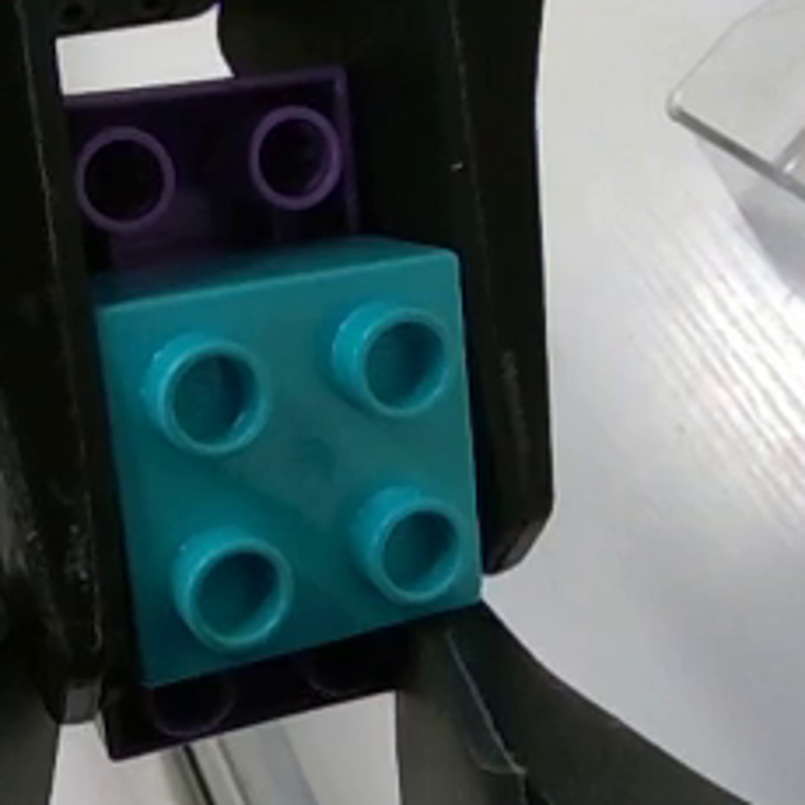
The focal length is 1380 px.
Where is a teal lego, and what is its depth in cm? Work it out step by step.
Location: (288, 400)
Endpoints: (120, 479), (471, 433)
Size in the image = √((471 - 120)² + (479 - 433)²) = 354 px
Real size ≈ 3.1 cm
Distance = focal length × real size / size in the image = 1380 × 3.1 / 354 = 12.1 cm
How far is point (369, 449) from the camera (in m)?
0.12
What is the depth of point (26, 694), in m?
0.12
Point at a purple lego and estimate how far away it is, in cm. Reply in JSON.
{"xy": [239, 162], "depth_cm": 12.6}
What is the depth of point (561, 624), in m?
0.42
